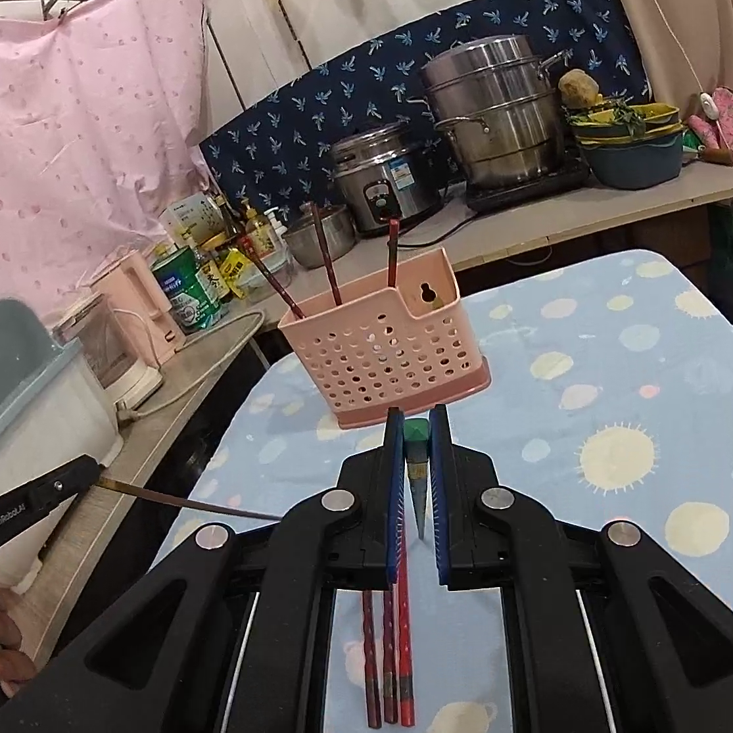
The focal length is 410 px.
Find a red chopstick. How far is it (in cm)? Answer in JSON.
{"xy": [369, 660], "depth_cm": 20.7}
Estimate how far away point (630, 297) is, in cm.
45.7
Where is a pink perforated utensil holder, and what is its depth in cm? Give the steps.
Position in the image: (377, 351)
Opposite edges: (310, 376), (466, 316)
Span in the image = √((466 − 310)² + (376 − 316)²) = 167 px
True span ≈ 17.9 cm
Depth = focal length × true span / span in the image = 410 × 17.9 / 167 = 43.9 cm
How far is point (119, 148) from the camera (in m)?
0.873
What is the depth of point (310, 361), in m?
0.424
